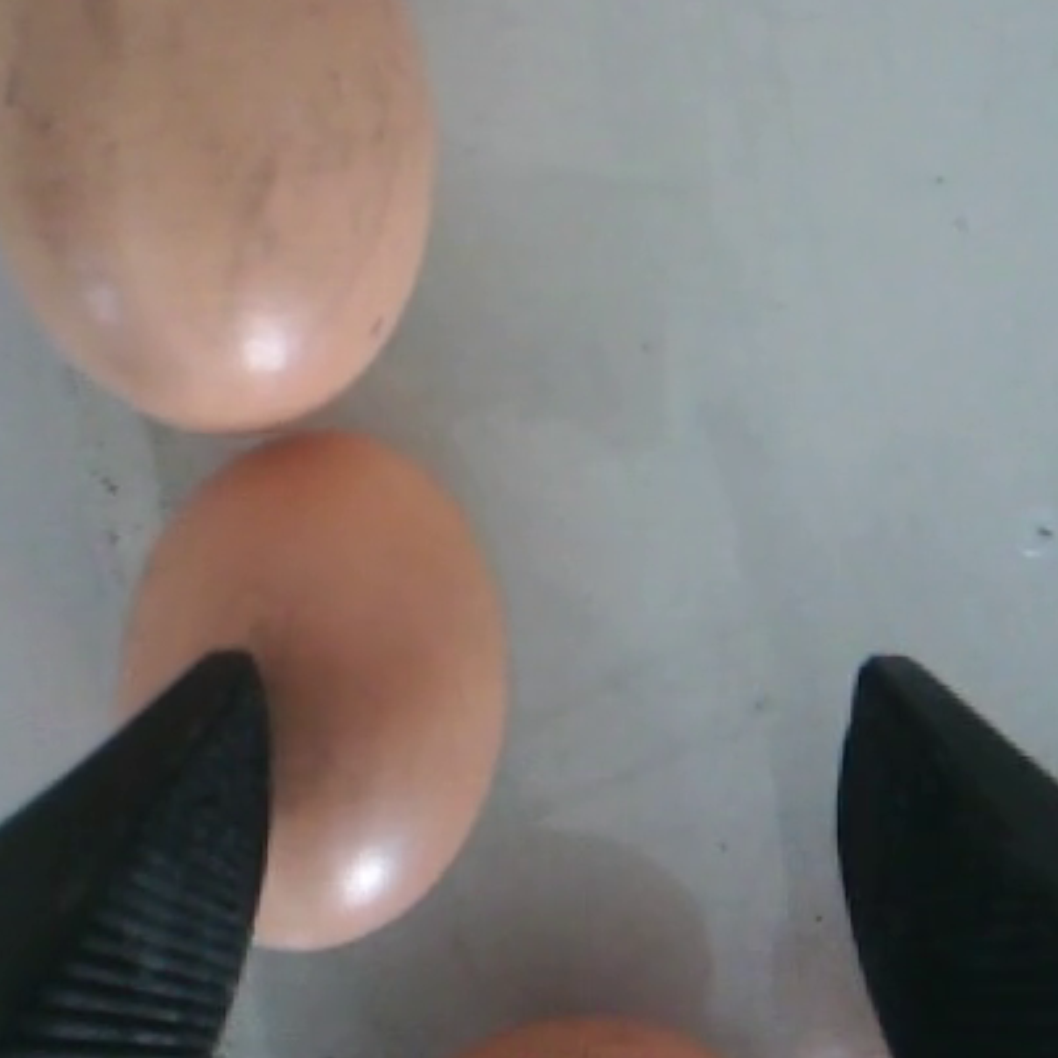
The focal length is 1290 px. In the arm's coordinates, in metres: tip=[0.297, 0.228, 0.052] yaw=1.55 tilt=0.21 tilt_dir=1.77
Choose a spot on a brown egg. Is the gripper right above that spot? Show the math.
Brown egg: at (321, 557)
Spot straight below the gripper: (475, 516)
Gap right in the image: about -0.021 m
Gap up in the image: about 0.011 m, ignoring height (the point only appears below the landing spot because of the viewpoint)
Image right, in the arm's axes = (cos(yaw), sin(yaw)) = (cos(1.55), sin(1.55)) = (0.021, 1.000)
Image up, in the arm's axes = (-sin(yaw), cos(yaw)) = (-1.000, 0.021)
Move = gap right * image right + gap up * image up = -0.021 * (0.021, 1.000) + 0.011 * (-1.000, 0.021) = (-0.011, -0.021) m
Goal = tip + move = (0.297, 0.228) + (-0.011, -0.021) = (0.286, 0.207) m
Distance to move = sqrt((-0.011)^2 + (-0.021)^2) = 0.024 m
Lined up (within 0.02 m)? 0.024 >= 0.02, so no
